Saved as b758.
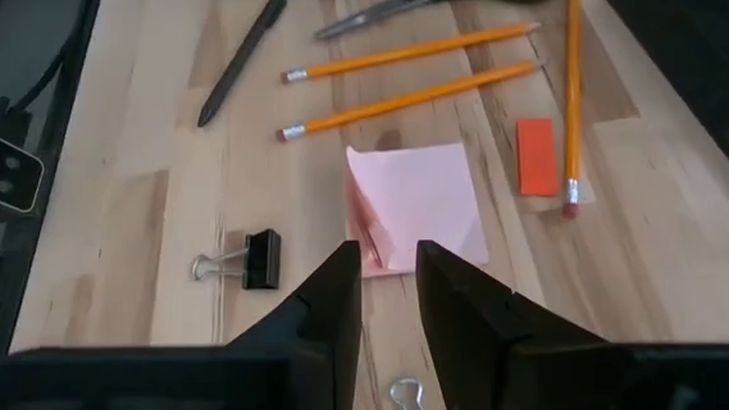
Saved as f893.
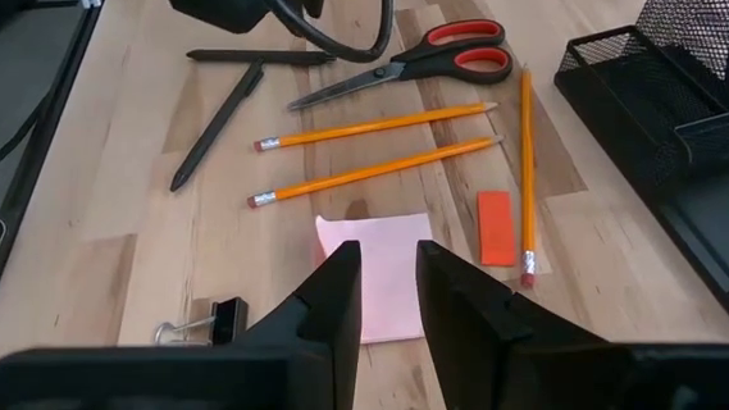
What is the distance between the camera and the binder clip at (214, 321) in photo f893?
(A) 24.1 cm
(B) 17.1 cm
A
